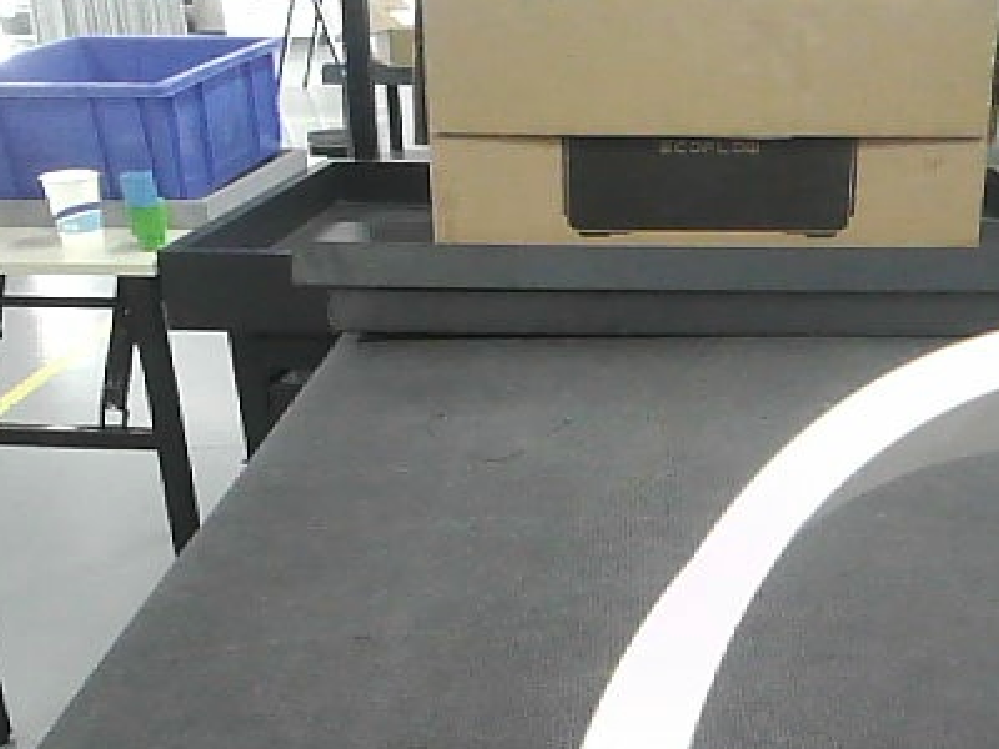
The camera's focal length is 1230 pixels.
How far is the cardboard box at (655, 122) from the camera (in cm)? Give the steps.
Physical size ≈ 44.9 cm
Opposite edges: (430, 122), (990, 122)
Size in the image = 990 - 430 = 560 px
Depth = focal length * physical size / size in the image = 1230 * 44.9 / 560 = 98.6 cm
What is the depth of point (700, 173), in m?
1.03
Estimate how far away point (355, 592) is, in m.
0.67
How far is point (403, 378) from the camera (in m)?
0.98
